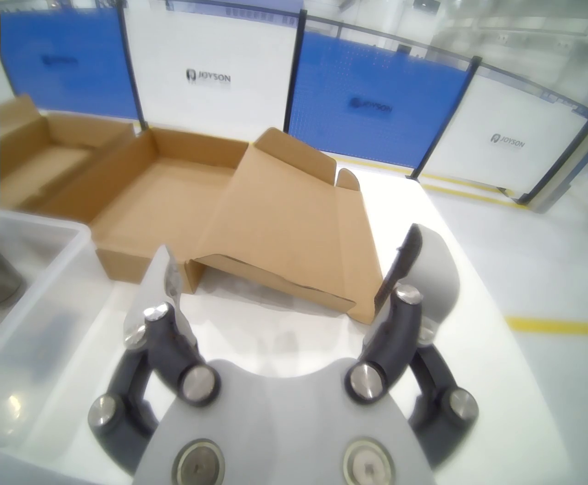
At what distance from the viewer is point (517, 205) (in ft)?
8.358

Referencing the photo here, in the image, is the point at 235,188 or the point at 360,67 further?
the point at 360,67

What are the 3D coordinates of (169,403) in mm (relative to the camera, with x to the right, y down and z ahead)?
(-109, 159, 200)

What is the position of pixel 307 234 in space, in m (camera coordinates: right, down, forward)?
(0.034, -0.001, 0.355)

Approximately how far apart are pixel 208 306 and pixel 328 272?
16.9 centimetres

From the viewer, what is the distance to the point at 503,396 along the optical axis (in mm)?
245

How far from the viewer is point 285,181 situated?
425 mm

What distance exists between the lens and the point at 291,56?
184.1 centimetres

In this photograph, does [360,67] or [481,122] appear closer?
[360,67]

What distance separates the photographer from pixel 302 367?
0.803 ft

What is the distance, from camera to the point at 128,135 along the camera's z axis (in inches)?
17.74

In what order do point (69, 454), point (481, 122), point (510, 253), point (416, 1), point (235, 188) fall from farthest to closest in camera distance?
point (481, 122)
point (510, 253)
point (416, 1)
point (235, 188)
point (69, 454)

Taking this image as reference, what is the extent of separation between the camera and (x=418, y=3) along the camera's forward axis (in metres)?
1.538

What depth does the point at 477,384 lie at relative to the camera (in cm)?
25.2

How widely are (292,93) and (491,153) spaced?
2.327 m

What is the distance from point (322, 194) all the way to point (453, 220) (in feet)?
7.381

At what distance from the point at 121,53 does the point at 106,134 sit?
91.02 inches

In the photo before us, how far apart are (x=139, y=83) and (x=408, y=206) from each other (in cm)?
268.8

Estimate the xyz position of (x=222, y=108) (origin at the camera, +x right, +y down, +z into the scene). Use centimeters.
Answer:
(-63.6, -126.4, 218.5)

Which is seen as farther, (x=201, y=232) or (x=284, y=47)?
(x=284, y=47)

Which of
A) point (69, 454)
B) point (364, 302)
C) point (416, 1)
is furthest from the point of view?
point (416, 1)

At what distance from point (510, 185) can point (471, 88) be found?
1508 millimetres

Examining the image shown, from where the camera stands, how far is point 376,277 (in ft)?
1.124
